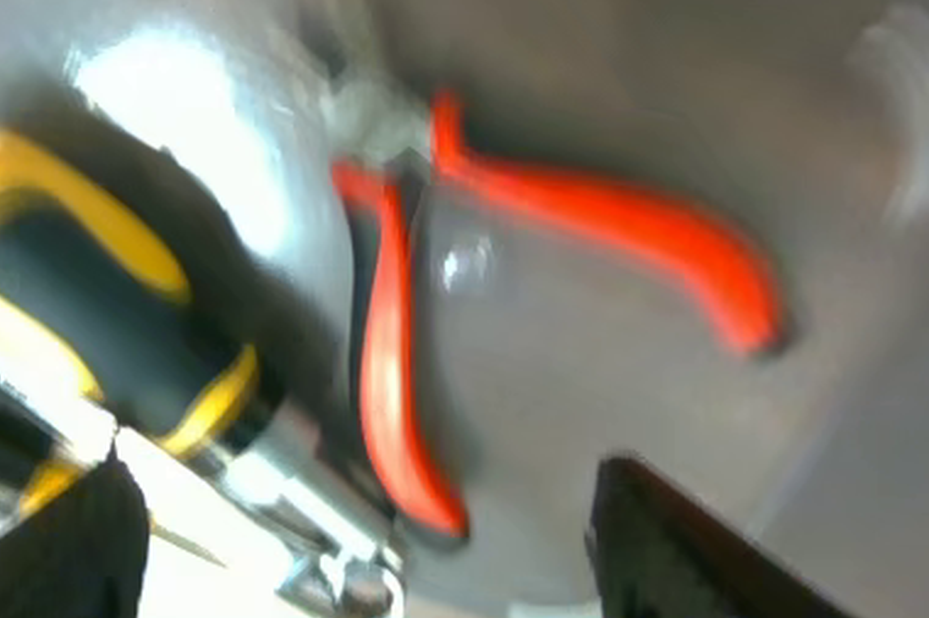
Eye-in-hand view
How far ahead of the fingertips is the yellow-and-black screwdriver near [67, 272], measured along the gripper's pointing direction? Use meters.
Looking down the gripper's axis, the fingertips are behind the yellow-and-black screwdriver near [67, 272] by 0.048 m.
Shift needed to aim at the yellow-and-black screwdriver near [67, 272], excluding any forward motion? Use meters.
For the TCP to aim directly at the yellow-and-black screwdriver near [67, 272], the required in-plane correction is 0.051 m left and 0.009 m up.
